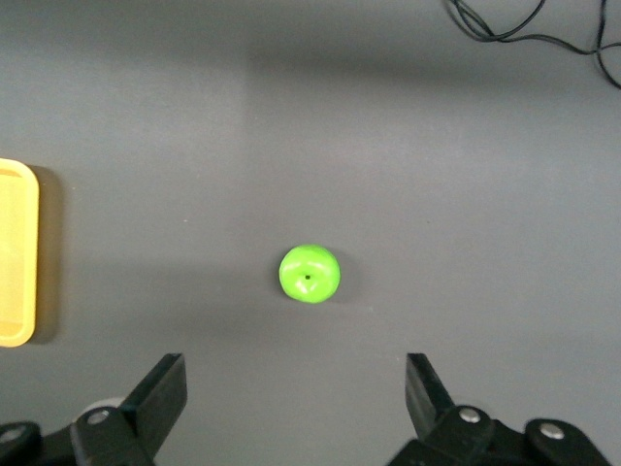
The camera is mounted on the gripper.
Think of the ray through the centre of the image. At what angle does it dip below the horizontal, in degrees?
82°.
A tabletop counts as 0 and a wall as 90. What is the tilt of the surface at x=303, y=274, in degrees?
6°.
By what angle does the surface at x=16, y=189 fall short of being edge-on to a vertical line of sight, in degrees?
89°.
